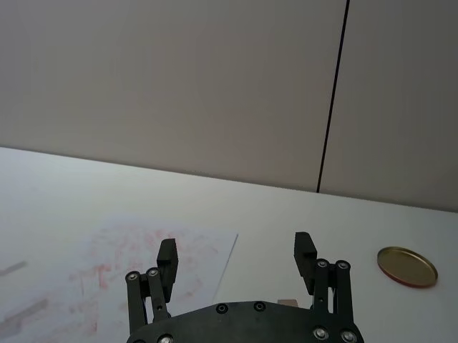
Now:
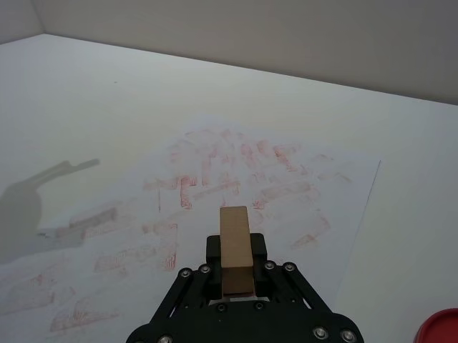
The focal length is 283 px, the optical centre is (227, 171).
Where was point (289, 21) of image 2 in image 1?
[176, 139]
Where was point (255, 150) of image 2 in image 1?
[154, 238]
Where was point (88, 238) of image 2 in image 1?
[23, 326]
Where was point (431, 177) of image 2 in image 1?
[265, 241]
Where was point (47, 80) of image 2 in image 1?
out of view
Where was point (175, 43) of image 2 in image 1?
[89, 152]
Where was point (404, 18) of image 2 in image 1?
[245, 141]
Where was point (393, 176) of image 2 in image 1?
[243, 244]
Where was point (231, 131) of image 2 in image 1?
[137, 225]
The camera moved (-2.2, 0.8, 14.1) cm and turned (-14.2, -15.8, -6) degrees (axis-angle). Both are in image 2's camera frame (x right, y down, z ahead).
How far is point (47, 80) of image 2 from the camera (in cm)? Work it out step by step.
Same point in image 1: out of view, so can't triangulate
Depth ≈ 46.3 cm
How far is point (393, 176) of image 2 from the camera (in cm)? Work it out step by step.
Same point in image 1: (243, 244)
Lens distortion: small
Without the rotation = (243, 244) rotated by (14.2, 15.8, 6) degrees = (319, 179)
Shift in x = 319 - 393 = -74 px
Pixels from centre = 319 - 227 = 92 px
Depth = (focal length · move right - pixels from centre · move ahead) / shift = (283 · (-2.2) - 92 · 14.1) / (-74) = (-622.6 - 1297.2) / (-74) = -1919.8 / (-74) = 25.9 cm
